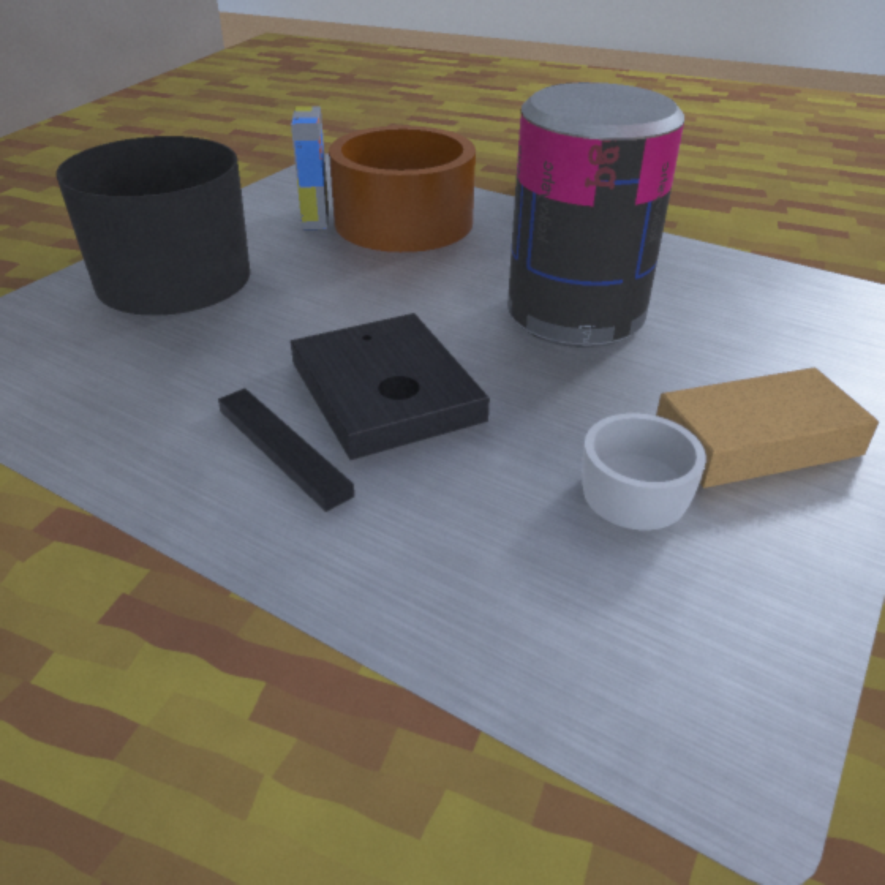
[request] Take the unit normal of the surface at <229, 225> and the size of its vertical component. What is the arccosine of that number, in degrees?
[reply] 88
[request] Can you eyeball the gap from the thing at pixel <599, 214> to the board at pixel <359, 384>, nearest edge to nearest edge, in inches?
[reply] 2.0
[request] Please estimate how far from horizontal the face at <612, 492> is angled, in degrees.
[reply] 88
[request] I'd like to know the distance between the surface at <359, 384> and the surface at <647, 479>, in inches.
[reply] 5.1
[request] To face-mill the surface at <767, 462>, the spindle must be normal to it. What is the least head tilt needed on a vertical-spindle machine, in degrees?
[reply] 90
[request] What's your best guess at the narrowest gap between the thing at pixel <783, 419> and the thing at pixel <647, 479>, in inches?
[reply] 0.2
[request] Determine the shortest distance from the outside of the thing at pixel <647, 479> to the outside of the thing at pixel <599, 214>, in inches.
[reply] 3.3
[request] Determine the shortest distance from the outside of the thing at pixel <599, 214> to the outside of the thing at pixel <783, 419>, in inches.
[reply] 2.6
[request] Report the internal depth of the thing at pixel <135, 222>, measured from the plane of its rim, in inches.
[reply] 2.3
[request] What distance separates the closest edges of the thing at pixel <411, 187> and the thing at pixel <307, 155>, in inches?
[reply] 0.2
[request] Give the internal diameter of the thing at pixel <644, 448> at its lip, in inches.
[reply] 1.5
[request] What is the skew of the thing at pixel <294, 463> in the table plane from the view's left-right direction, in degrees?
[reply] 50
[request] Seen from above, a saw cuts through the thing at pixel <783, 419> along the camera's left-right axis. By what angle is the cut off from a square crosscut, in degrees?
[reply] 73
